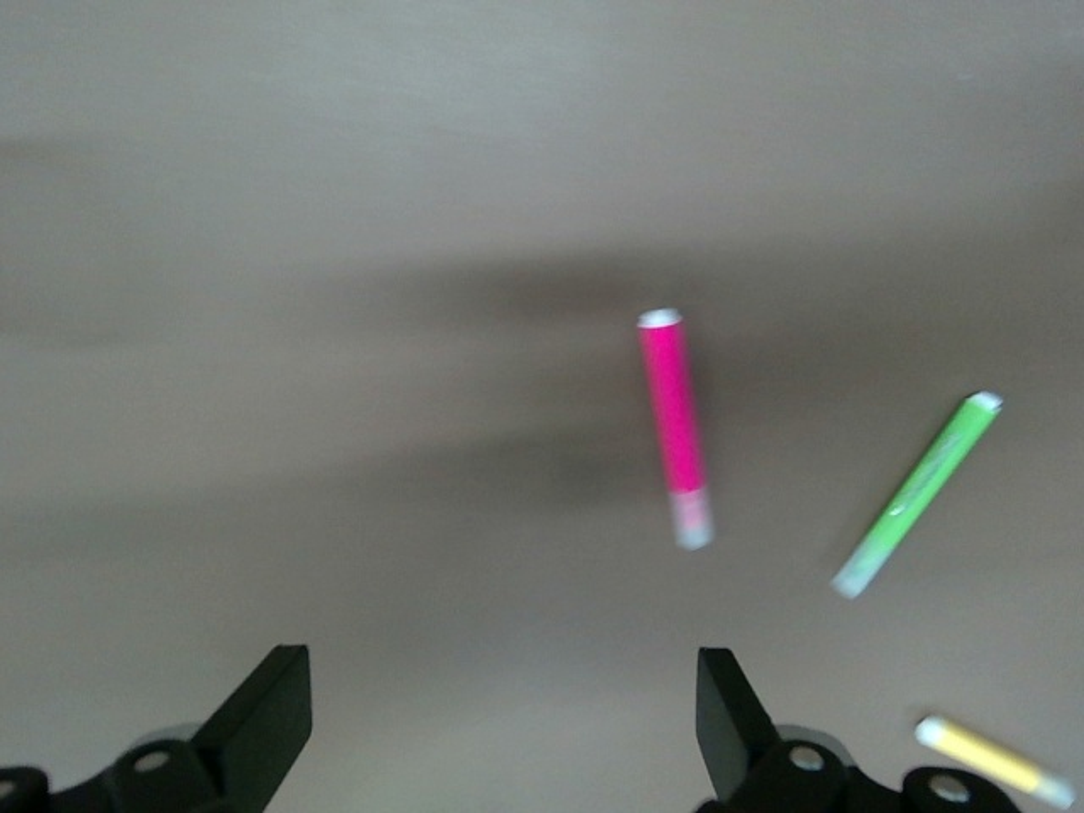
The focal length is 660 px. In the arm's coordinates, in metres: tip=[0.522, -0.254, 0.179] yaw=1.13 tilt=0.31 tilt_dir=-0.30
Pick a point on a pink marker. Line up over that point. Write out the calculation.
Pink marker: pixel (673, 425)
Going straight down, the gripper lands at: (508, 397)
Error right in the image ≈ 0.084 m
Error up in the image ≈ -0.019 m
Image right, in the arm's axes = (cos(yaw), sin(yaw)) = (cos(1.13), sin(1.13)) = (0.427, 0.904)
Image up, in the arm's axes = (-sin(yaw), cos(yaw)) = (-0.904, 0.427)
Move = error right × image right + error up × image up = 0.084 × (0.427, 0.904) + (-0.019) × (-0.904, 0.427) = (0.053, 0.068) m
Target = tip + move = (0.522, -0.254) + (0.053, 0.068) = (0.575, -0.186) m
Distance to move = √(0.053² + 0.068²) = 0.086 m
Lined up before moving (within 0.02 m)? 0.086 ≥ 0.02, so no
